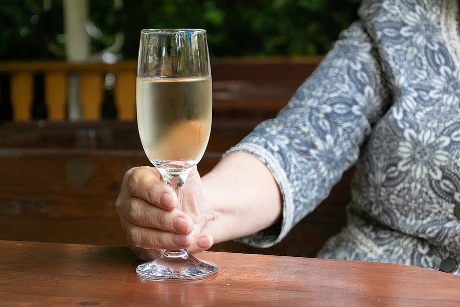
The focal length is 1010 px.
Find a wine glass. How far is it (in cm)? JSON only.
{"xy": [175, 125], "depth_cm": 74.8}
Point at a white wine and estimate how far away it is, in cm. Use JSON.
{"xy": [174, 119], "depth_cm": 74.7}
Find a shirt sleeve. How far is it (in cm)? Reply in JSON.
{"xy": [319, 129], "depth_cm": 102.9}
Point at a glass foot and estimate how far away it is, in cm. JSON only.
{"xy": [176, 267], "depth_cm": 77.3}
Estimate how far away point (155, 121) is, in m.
0.750
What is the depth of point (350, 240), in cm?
107.1
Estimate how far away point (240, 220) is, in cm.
93.9
